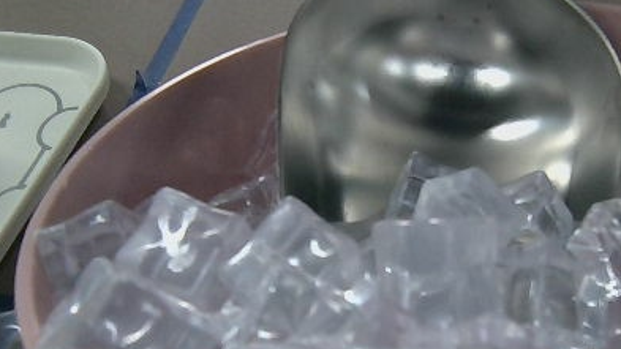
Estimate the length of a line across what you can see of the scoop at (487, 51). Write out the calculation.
Actual size ≈ 9.6 cm
Edge pixels: (285, 58), (611, 47)
Size in pixels = sqrt((611 - 285)^2 + (58 - 47)^2) = 326 px
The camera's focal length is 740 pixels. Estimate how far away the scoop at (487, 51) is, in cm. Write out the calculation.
Depth = focal length * actual size / size in pixels = 740 * 9.6 / 326 = 21.8 cm
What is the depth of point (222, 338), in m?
0.15
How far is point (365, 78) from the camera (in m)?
0.22
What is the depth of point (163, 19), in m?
0.38
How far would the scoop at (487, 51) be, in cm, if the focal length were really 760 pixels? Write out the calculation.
Depth = focal length * actual size / size in pixels = 760 * 9.6 / 326 = 22.4 cm
